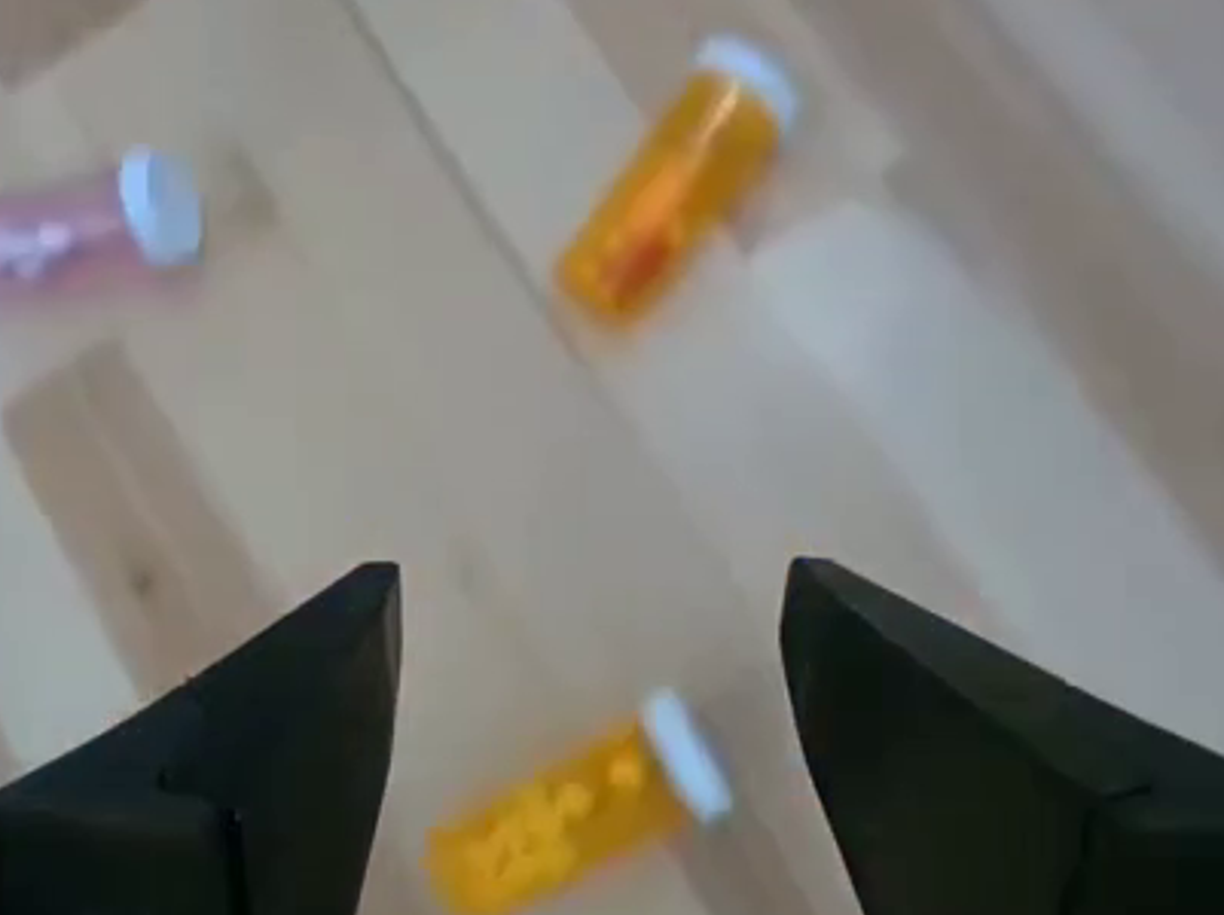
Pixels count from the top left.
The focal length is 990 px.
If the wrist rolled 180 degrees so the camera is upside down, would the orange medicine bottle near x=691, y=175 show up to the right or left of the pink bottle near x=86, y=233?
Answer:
left
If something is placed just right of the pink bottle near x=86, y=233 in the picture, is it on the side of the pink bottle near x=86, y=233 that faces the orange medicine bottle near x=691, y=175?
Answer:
yes
